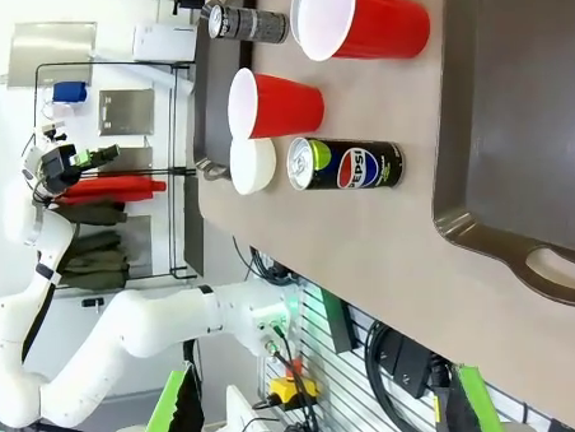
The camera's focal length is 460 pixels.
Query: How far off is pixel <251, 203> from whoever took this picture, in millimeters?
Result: 861 millimeters
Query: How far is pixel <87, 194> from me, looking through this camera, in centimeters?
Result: 411.8 centimeters
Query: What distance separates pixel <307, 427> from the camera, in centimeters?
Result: 95.2 centimeters
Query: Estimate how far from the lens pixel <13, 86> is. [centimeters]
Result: 387.9 centimeters
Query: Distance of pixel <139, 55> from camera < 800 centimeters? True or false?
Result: true
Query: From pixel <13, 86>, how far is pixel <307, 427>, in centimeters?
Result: 438.3 centimeters
